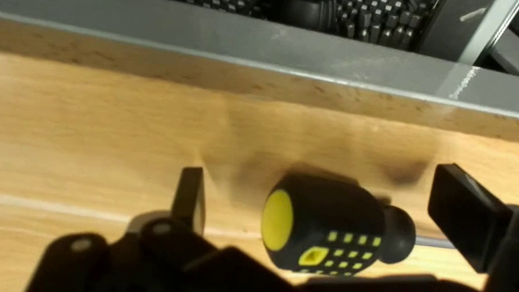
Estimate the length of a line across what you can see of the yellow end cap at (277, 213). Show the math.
Physical span ≈ 2.2 cm
Edges: (277, 190), (277, 250)
Span in the image = 250 - 190 = 60 px
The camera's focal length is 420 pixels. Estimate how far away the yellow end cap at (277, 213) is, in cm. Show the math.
Distance = focal length · physical span / span in the image = 420 · 2.2 / 60 = 15.4 cm
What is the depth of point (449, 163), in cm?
16.0
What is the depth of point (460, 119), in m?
0.159
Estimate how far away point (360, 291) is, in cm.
8.8
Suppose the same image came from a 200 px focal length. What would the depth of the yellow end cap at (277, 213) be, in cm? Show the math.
Distance = focal length · physical span / span in the image = 200 · 2.2 / 60 = 7.3 cm
